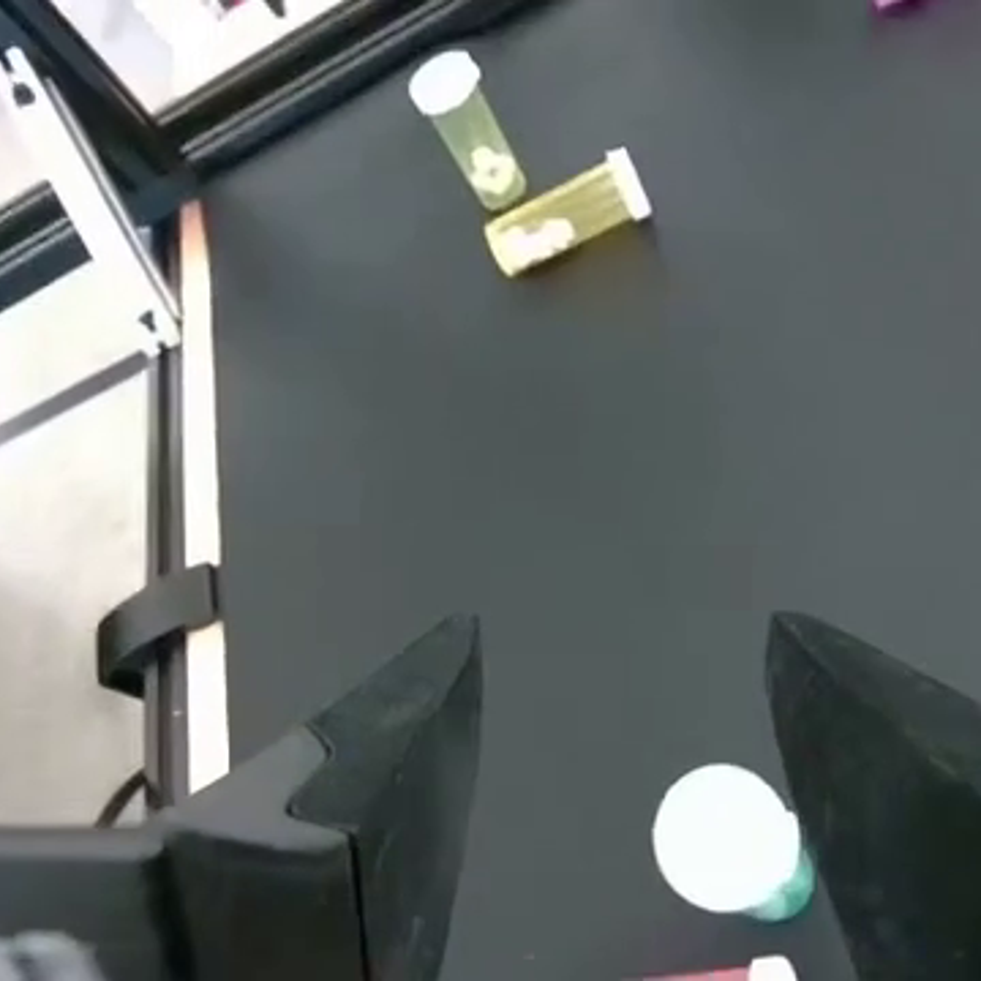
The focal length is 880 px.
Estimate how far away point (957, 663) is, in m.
0.228
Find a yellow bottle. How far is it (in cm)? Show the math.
Location: (598, 203)
Edge pixels: (488, 246), (638, 180)
Apparent size = √((638 − 488)² + (246 − 180)²) = 164 px
Actual size ≈ 6.4 cm
Distance from the camera = focal length × actual size ÷ apparent size = 880 × 6.4 ÷ 164 = 34.3 cm
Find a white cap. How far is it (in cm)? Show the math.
Location: (445, 80)
Edge pixels: (418, 107), (470, 55)
Apparent size = √((470 − 418)² + (107 − 55)²) = 74 px
Actual size ≈ 2.9 cm
Distance from the camera = focal length × actual size ÷ apparent size = 880 × 2.9 ÷ 74 = 34.5 cm
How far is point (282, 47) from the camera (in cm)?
49.3
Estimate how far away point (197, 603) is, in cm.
33.5
